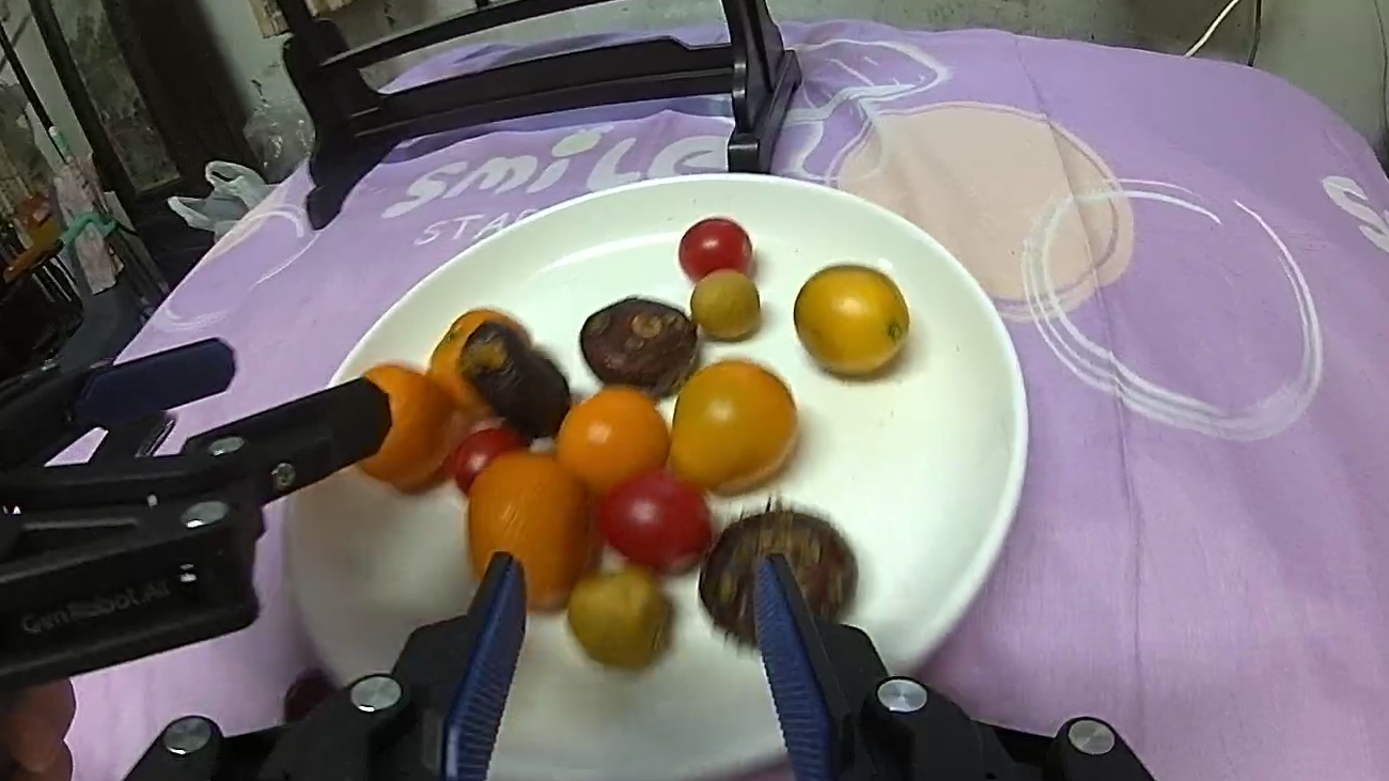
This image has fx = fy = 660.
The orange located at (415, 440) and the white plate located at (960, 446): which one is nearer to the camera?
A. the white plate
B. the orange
A
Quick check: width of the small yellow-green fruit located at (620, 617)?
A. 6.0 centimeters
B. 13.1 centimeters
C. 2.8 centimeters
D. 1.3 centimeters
C
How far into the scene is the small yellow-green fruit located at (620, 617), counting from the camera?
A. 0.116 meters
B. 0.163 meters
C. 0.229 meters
B
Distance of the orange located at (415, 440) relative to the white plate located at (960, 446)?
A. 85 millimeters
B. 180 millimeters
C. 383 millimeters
B
